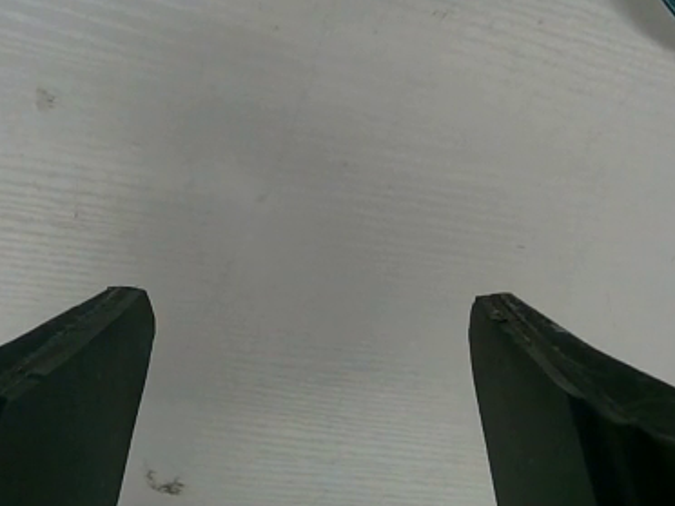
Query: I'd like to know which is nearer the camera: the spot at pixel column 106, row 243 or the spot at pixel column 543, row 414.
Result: The spot at pixel column 543, row 414.
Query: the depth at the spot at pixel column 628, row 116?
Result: Approx. 25.5 cm.
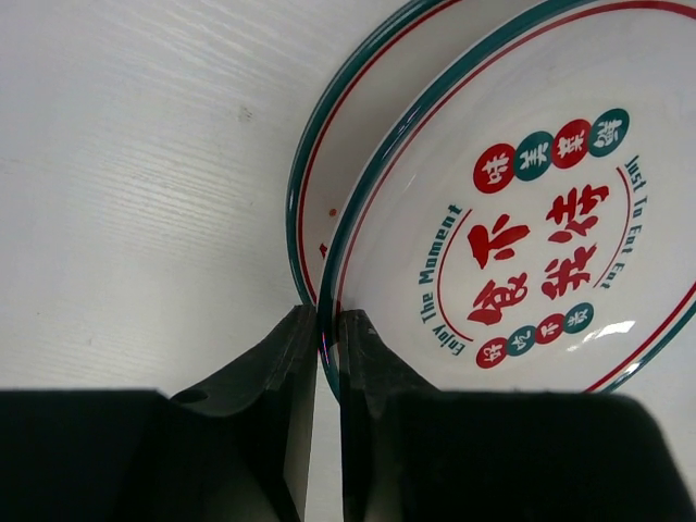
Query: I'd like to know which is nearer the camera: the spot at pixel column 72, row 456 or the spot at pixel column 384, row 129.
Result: The spot at pixel column 72, row 456.
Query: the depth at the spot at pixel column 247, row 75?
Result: Approx. 16.5 cm.
